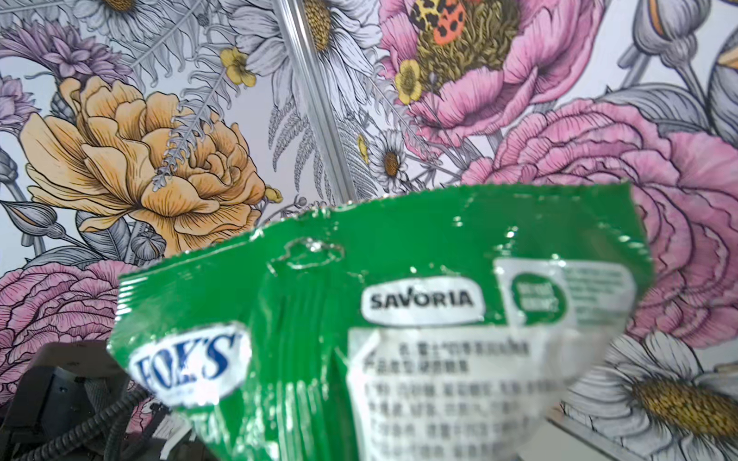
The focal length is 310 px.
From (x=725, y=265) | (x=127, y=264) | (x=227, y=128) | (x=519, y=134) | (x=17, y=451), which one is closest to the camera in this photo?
(x=17, y=451)

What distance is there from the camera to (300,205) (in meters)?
0.73

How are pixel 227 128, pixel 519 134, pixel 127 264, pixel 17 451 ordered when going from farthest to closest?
pixel 227 128, pixel 127 264, pixel 519 134, pixel 17 451

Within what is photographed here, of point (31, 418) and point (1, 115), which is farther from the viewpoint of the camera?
point (1, 115)

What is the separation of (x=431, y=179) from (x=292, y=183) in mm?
318

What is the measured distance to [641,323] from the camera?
39.6 cm

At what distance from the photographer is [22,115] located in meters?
0.44

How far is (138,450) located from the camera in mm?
260

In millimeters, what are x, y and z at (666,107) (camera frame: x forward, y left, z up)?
(311, -279, 107)

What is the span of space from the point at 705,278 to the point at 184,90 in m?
0.77

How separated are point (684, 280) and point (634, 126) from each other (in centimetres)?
16.7

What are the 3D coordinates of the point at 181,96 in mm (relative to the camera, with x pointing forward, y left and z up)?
(559, 333, 219)

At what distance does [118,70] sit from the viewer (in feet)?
1.65

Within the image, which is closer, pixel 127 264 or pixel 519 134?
pixel 519 134

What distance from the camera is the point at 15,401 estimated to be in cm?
21.5

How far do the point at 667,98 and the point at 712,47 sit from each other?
40mm

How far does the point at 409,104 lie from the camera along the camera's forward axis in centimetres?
54.4

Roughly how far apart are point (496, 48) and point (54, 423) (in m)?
0.56

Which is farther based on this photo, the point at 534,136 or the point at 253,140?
the point at 253,140

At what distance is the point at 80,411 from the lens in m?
0.22

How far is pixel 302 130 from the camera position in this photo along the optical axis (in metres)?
0.71

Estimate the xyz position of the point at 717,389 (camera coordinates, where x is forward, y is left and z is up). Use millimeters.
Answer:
(359, -404, -172)

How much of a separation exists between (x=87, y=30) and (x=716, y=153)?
78.4cm
